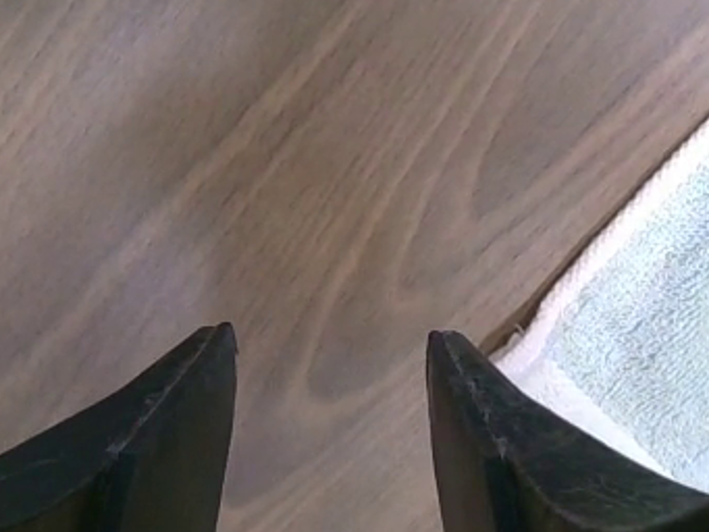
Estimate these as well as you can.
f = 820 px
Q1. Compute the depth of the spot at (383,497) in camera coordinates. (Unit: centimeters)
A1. 20.2 cm

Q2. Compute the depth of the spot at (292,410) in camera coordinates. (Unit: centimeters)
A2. 19.4 cm

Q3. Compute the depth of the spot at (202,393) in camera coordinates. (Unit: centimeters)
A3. 12.0 cm

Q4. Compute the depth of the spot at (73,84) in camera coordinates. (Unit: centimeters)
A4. 17.2 cm

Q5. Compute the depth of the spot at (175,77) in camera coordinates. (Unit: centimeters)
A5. 17.2 cm

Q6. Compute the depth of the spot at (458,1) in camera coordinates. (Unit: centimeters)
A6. 17.0 cm

